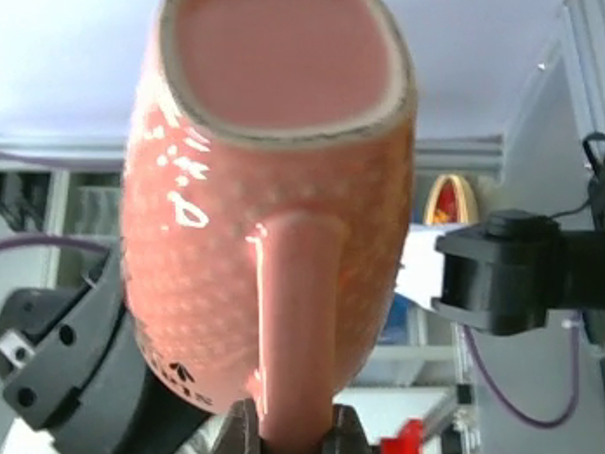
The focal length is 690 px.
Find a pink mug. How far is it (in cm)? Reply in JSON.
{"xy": [268, 171], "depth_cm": 10.9}
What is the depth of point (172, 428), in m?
0.26
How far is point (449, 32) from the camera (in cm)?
68.9
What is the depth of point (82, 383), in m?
0.24
